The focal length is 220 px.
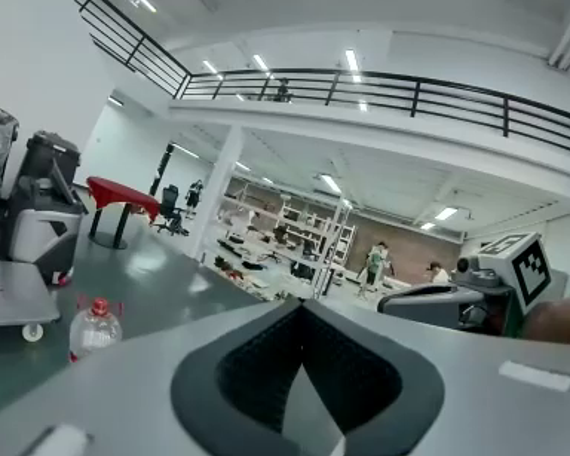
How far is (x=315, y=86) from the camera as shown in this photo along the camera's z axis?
133.40 inches

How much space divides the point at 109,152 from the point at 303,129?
5.048m

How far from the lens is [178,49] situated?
5474 millimetres

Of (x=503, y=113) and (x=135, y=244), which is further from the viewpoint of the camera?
(x=135, y=244)

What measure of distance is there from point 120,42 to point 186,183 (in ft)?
14.856

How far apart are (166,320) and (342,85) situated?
3903 millimetres

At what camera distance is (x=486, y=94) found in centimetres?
210.4

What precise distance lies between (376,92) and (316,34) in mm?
3166

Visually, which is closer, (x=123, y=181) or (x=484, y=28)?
(x=484, y=28)

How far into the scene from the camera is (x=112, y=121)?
4501 millimetres

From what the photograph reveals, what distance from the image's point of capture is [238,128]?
357.6 centimetres

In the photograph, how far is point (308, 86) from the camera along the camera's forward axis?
3456mm

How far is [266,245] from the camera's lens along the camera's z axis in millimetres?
3100

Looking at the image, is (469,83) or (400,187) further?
(400,187)

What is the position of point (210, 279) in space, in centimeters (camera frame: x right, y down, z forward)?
(-105.4, 74.3, 312.9)

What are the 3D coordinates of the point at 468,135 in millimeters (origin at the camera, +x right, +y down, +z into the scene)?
(2153, -1030, 2017)

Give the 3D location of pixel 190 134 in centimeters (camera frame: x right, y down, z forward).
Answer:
(-277.5, -264.4, 594.5)

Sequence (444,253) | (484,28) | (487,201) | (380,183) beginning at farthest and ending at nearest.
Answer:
(444,253)
(380,183)
(487,201)
(484,28)

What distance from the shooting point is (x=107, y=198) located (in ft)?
7.389

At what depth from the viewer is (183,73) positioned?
475.8cm

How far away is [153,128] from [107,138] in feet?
4.363

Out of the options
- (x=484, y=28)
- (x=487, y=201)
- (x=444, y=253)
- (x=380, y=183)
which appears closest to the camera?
(x=484, y=28)

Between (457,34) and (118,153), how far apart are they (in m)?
7.791
